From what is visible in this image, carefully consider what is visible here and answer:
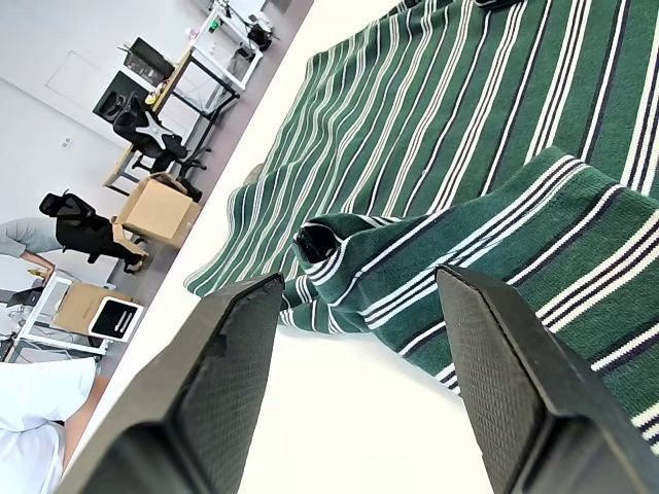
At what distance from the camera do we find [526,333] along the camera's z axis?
2.43 inches

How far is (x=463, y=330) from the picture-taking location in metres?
0.081

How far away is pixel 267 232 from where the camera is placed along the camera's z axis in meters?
0.344

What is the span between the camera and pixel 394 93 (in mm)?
286

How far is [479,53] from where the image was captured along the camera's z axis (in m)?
0.227

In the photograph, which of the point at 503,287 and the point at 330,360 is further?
the point at 330,360

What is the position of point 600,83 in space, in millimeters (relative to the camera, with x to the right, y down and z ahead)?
(126, -88, 150)

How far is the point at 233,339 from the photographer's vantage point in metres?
0.067

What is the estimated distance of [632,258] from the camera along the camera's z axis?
0.345 feet

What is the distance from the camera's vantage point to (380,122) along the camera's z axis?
0.280 metres

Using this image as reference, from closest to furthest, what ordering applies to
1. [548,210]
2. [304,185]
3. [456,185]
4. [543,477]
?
[543,477], [548,210], [456,185], [304,185]

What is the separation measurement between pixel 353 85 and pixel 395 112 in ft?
0.394

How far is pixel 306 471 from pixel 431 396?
0.085 meters

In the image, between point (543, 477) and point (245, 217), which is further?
point (245, 217)

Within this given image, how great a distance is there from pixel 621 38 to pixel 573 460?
206 mm

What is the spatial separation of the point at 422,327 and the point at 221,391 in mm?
101

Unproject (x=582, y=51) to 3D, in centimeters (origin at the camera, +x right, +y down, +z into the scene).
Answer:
(12.9, -11.4, 16.4)

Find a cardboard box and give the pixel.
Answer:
(158, 212)
